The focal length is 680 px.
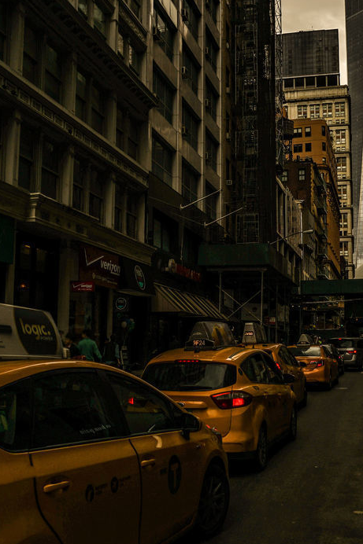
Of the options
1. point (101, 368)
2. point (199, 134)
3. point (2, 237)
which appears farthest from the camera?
point (199, 134)

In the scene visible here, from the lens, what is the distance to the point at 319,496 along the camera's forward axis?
770cm

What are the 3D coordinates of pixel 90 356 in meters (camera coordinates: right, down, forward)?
(-2.10, 1.97, 15.87)

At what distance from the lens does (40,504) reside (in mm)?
3575

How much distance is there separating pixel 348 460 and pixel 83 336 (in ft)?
28.2

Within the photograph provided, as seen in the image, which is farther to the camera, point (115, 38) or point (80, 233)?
point (115, 38)

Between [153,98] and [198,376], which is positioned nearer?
[198,376]

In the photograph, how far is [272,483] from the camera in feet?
27.6

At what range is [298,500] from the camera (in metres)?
7.52

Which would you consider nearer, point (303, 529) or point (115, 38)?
point (303, 529)

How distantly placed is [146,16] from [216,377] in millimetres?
24882

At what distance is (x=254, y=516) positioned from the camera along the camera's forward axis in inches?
271

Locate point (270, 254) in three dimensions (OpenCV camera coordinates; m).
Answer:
(4.96, -1.00, 37.42)

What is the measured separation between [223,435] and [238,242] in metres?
43.0

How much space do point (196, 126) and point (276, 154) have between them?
24.1 metres

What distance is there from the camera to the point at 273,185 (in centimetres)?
5410

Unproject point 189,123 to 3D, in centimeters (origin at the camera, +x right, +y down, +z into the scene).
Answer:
(46, -851, 3833)

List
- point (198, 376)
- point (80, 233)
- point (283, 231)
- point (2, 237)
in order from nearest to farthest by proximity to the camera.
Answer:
1. point (198, 376)
2. point (2, 237)
3. point (80, 233)
4. point (283, 231)

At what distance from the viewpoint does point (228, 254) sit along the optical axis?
37508 millimetres

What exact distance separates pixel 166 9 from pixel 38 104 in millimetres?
16581

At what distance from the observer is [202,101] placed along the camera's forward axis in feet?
131

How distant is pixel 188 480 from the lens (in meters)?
5.49

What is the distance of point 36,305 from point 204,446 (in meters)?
15.3
